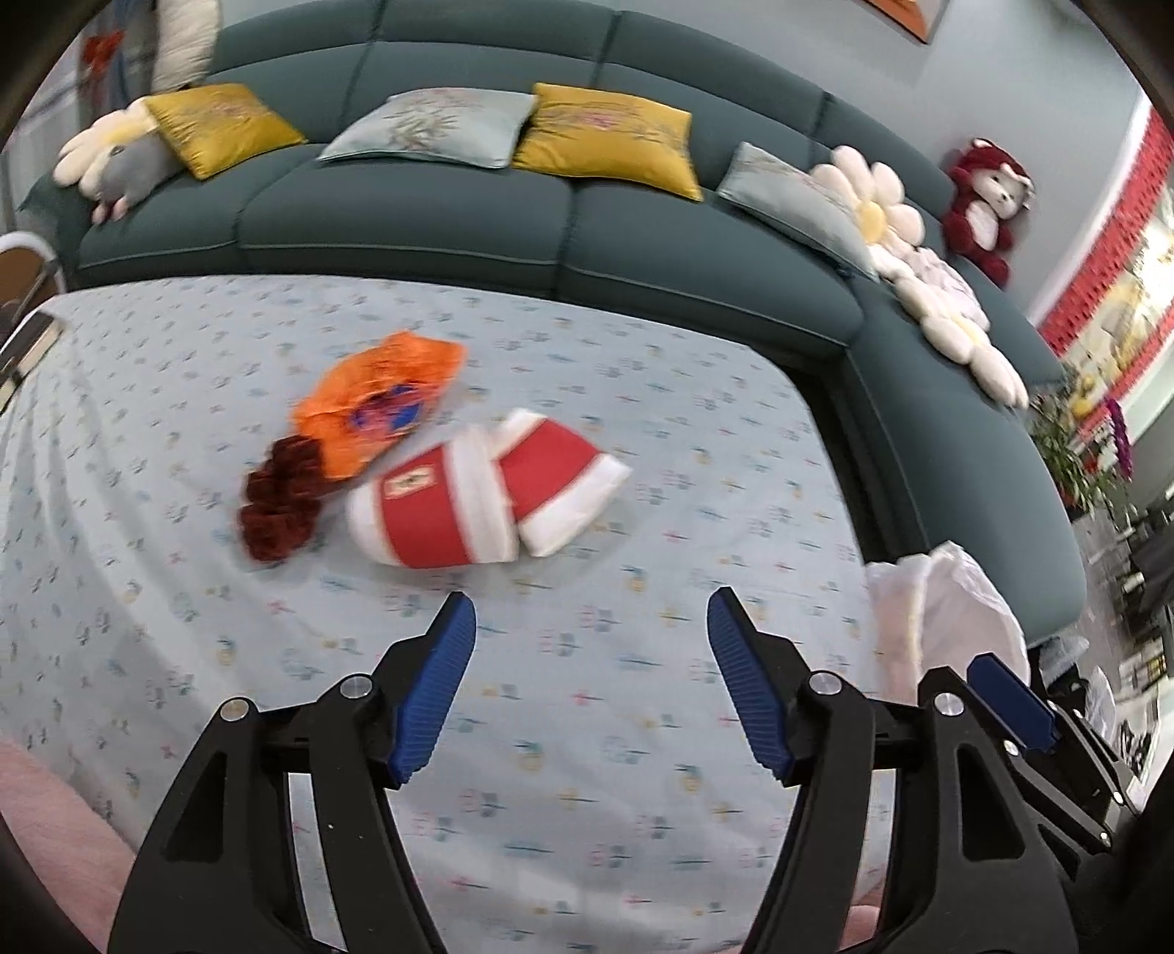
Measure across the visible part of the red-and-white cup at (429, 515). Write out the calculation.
True size ≈ 6.4 cm
Edges: (412, 458), (445, 567)
Size in the image = sqrt((445 - 412)^2 + (567 - 458)^2) = 114 px
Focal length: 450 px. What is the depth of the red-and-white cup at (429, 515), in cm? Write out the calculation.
Distance = focal length * true size / size in the image = 450 * 6.4 / 114 = 25.3 cm
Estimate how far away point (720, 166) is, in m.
1.030
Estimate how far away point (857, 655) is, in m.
0.298
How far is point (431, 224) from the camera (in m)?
0.696
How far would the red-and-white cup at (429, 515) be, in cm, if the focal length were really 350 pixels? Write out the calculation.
Distance = focal length * true size / size in the image = 350 * 6.4 / 114 = 19.6 cm
